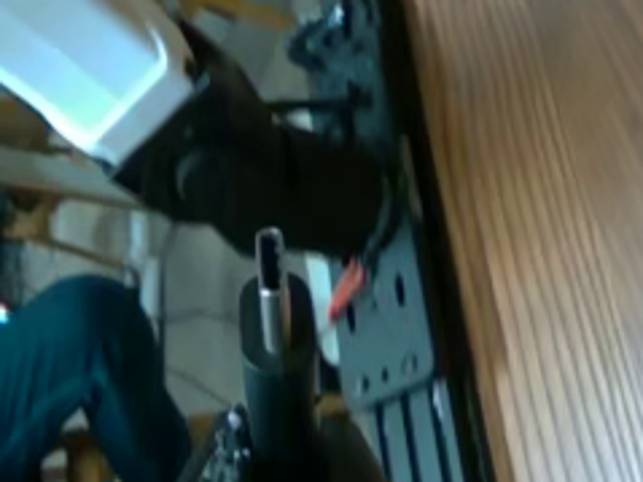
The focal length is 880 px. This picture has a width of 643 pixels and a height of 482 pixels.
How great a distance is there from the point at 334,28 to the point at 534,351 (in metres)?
0.235

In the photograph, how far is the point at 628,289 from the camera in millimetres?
354

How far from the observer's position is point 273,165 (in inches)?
14.70

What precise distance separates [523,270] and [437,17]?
15.9 cm

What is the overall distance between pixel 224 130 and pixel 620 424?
0.194 m

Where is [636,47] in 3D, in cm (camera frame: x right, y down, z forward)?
(13.3, -8.2, 36.3)

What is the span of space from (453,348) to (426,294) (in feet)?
0.093

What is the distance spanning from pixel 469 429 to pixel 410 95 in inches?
7.01

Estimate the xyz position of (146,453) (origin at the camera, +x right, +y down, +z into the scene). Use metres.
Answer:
(-0.231, 0.277, 1.186)

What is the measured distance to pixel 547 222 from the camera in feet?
1.288

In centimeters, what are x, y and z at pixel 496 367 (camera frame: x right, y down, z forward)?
(8.0, 5.6, 40.7)

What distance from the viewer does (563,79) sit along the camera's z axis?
39.6 centimetres

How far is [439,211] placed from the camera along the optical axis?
0.451 meters

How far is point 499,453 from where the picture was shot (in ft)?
1.309

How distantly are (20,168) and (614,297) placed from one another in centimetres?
143.3

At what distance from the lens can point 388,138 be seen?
45.3cm

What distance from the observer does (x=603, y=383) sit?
35.7 cm

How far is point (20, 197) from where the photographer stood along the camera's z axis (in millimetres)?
1792
